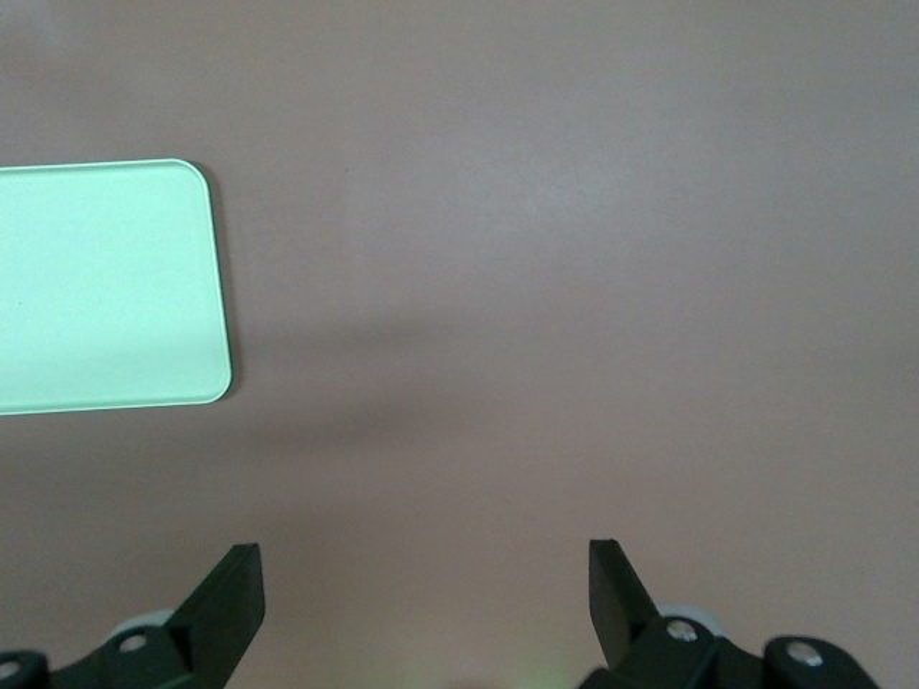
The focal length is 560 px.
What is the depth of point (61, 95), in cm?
57.3
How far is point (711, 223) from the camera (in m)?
0.61
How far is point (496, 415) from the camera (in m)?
0.64
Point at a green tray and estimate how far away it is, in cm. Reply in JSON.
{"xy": [112, 323], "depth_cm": 61.4}
